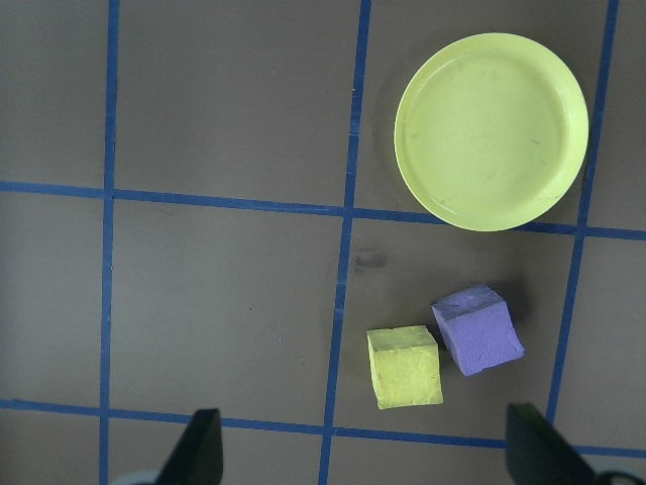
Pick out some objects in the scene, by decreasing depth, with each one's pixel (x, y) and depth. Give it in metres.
yellow plate: [491, 131]; 0.460 m
yellow cube: [404, 362]; 0.434 m
purple cube: [475, 325]; 0.426 m

